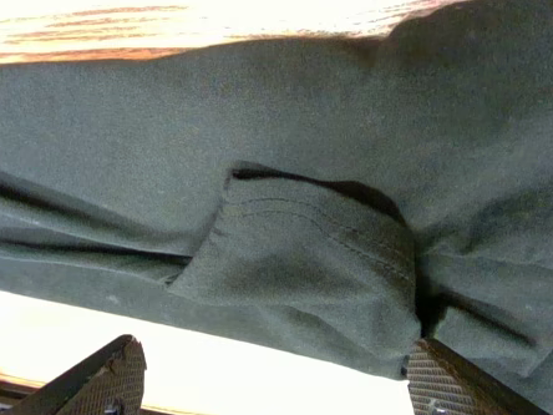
How far does the point at (146,217) lie from the point of view of this shot? Approximately 8.1 inches.
Estimate, in the real 3D scene, the distance from the point at (13,289) to the point at (69,99). Approximately 6.8 inches.
When you look at this picture and think about how far things are from the camera, which would you say is nearer, the point at (305,138) or the point at (193,239)? The point at (305,138).
What's the depth to the point at (13,289)? Approximately 11.2 inches.
